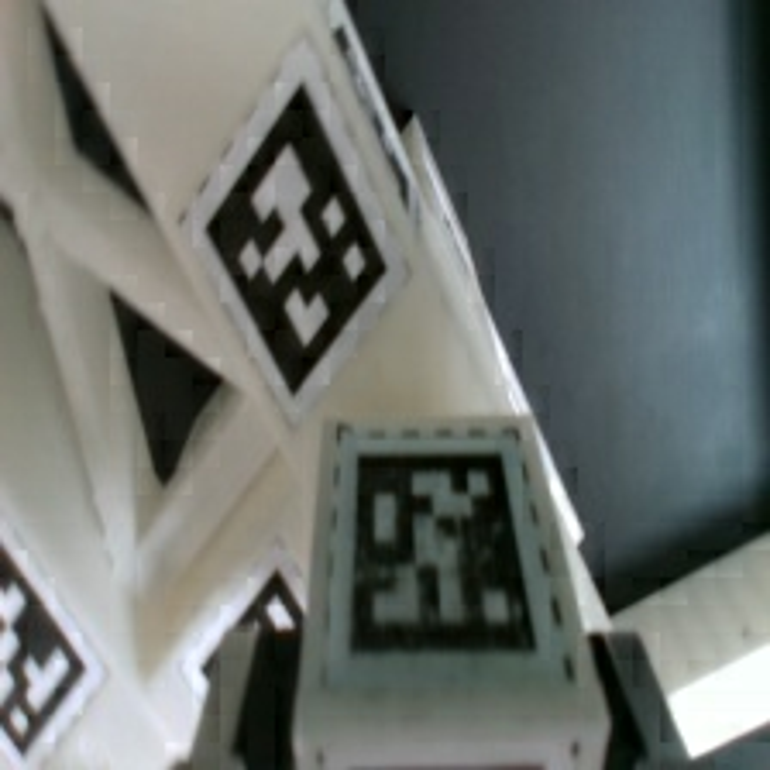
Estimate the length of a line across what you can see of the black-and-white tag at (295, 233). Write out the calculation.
Actual size ≈ 2.6 cm
Edge pixels: (212, 270), (373, 200)
Size in the image = sqrt((373 - 212)^2 + (270 - 200)^2) = 176 px
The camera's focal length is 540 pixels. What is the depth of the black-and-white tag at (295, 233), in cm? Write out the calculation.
Depth = focal length * actual size / size in the image = 540 * 2.6 / 176 = 8.0 cm
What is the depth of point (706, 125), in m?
0.176
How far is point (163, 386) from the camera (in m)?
0.194
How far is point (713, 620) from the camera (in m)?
0.204
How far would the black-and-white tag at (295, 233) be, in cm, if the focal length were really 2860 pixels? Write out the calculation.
Depth = focal length * actual size / size in the image = 2860 * 2.6 / 176 = 42.2 cm
